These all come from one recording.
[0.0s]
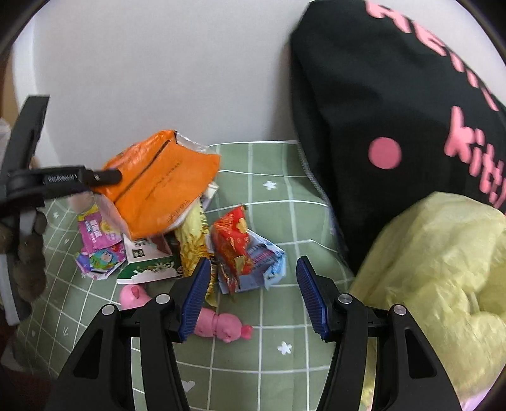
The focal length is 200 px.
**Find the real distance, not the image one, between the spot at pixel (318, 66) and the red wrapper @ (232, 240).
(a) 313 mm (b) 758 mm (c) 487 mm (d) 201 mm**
(d)

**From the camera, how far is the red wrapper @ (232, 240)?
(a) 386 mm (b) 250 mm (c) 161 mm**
(c)

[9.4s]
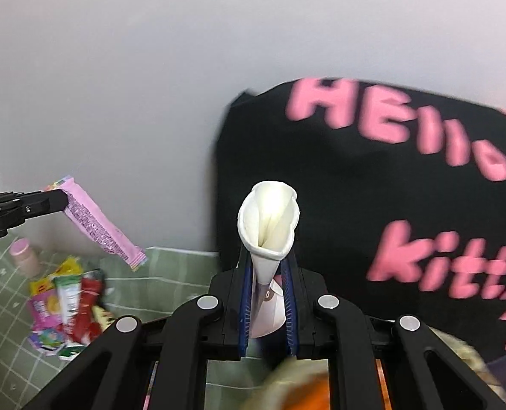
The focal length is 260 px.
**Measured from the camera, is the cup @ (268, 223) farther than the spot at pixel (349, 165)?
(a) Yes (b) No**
(b)

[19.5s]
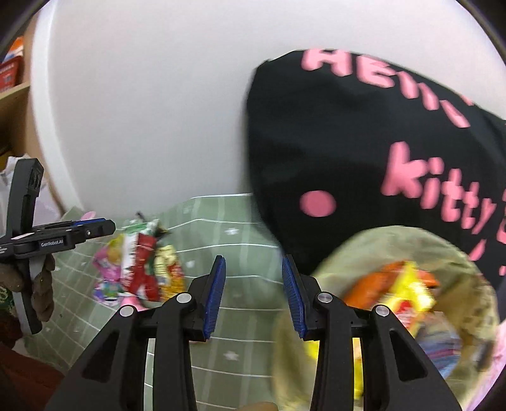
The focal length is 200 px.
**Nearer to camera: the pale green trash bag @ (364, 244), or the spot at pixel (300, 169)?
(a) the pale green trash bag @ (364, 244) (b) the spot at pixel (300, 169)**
(a)

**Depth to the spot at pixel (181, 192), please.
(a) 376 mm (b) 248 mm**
(a)

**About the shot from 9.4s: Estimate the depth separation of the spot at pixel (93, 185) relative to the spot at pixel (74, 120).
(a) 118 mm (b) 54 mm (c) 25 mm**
(b)

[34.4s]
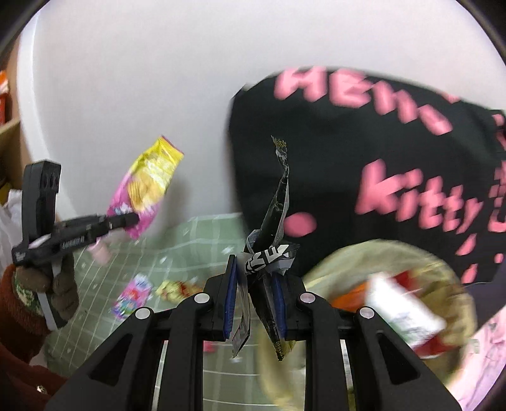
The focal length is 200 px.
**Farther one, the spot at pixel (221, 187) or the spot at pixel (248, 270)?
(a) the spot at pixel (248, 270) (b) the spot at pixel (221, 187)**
(b)

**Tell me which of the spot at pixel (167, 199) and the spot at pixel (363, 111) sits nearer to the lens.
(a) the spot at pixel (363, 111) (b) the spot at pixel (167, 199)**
(a)

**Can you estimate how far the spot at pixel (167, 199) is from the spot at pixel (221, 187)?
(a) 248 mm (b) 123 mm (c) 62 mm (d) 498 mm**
(b)

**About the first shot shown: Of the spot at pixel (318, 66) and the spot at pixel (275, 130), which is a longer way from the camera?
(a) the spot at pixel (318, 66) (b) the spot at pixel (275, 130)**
(b)

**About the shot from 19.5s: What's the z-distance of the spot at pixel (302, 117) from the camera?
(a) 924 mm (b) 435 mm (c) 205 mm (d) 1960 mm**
(c)

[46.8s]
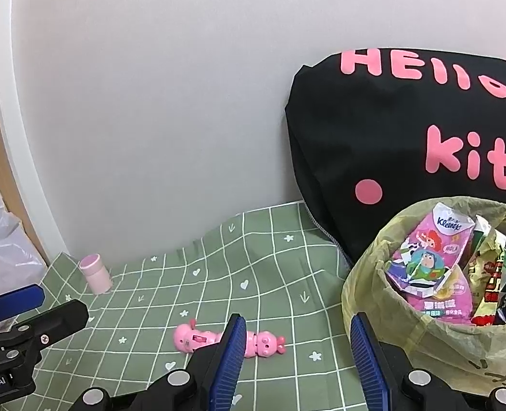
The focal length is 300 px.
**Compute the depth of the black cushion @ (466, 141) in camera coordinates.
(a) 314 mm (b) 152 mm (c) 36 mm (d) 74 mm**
(a)

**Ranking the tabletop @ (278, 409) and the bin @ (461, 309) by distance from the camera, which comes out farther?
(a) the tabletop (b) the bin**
(a)

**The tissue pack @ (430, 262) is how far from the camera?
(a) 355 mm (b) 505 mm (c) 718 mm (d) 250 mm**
(d)

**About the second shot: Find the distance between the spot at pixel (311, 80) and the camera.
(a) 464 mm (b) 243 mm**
(b)

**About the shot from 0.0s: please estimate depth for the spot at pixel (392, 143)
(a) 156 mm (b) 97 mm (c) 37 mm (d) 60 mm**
(a)

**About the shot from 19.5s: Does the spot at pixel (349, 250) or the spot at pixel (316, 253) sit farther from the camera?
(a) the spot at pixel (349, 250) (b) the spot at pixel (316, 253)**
(b)

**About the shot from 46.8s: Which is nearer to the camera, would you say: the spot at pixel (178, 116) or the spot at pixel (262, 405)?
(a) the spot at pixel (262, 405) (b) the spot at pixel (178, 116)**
(a)

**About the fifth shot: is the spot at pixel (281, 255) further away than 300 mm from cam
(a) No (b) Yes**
(b)

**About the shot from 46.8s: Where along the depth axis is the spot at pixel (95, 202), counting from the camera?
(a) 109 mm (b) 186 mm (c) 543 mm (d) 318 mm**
(c)

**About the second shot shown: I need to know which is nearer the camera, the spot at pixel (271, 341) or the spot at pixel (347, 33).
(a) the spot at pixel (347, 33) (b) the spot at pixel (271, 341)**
(a)

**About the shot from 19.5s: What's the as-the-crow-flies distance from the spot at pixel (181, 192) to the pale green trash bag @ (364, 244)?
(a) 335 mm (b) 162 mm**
(a)

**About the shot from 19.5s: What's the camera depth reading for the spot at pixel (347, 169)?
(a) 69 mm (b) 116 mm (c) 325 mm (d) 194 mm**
(d)

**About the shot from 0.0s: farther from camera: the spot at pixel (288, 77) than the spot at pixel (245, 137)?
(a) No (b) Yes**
(a)

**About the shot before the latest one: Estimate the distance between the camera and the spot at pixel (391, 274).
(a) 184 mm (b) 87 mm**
(a)

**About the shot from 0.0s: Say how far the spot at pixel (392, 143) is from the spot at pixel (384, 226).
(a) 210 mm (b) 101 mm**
(b)

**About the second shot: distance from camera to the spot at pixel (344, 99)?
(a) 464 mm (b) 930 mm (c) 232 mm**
(c)

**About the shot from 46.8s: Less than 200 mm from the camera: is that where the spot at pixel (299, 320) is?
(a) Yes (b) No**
(b)

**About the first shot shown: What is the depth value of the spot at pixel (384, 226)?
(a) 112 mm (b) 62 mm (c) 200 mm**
(c)

